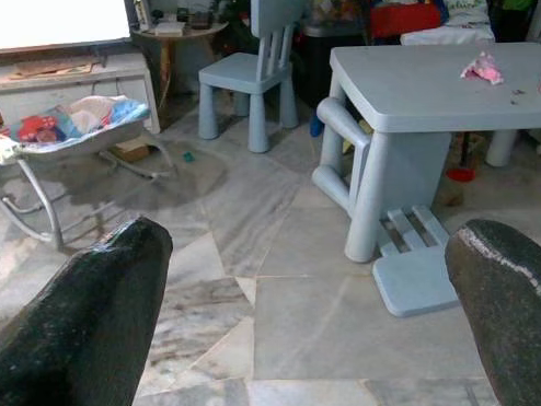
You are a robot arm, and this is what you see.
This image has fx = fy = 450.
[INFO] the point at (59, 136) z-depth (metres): 1.59
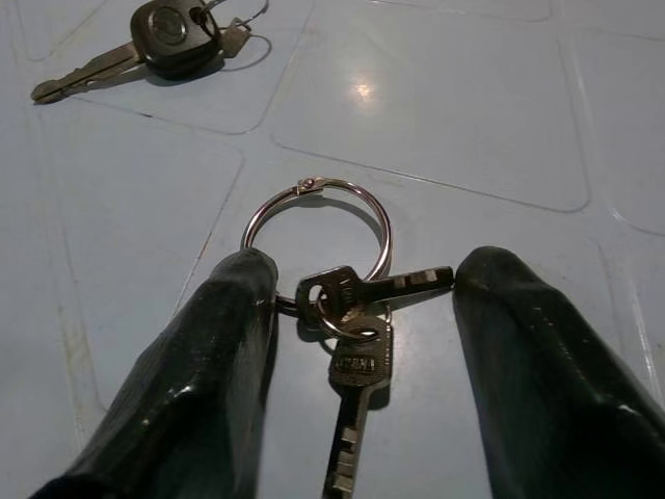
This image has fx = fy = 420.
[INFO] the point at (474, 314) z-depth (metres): 0.09
